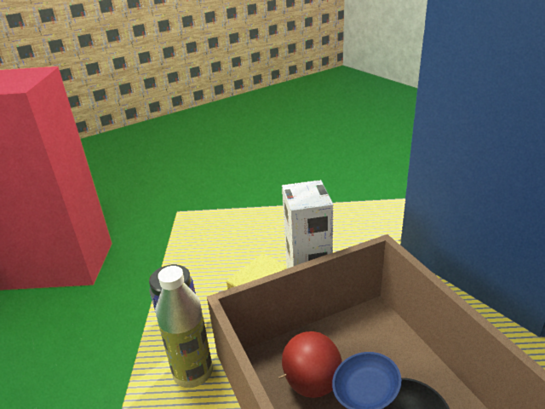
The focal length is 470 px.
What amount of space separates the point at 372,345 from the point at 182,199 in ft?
7.344

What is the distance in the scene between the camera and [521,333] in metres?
0.712

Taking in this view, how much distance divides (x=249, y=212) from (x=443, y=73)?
0.511 m

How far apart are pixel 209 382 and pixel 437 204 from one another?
0.451m

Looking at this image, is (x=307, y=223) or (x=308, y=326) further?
(x=308, y=326)

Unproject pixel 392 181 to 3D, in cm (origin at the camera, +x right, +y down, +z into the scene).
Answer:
(72.7, -13.7, 285.5)

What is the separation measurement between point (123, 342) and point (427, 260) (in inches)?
57.60

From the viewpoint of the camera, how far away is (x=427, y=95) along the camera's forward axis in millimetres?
708

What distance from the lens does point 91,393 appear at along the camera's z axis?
5.631 feet

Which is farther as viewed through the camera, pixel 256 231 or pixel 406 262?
pixel 256 231

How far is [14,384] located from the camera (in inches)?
69.59

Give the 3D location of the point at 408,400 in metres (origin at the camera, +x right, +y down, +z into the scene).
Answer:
(0.177, 0.256, 0.614)

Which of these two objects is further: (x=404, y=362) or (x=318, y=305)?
(x=318, y=305)

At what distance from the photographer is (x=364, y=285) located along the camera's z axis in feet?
2.494

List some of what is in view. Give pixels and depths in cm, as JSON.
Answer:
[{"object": "bottle", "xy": [183, 330], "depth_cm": 60.4}, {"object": "bowl", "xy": [366, 381], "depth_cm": 59.0}]

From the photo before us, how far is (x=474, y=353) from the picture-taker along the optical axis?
60.2 centimetres

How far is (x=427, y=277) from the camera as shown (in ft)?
2.143

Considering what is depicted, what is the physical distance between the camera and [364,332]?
28.61 inches
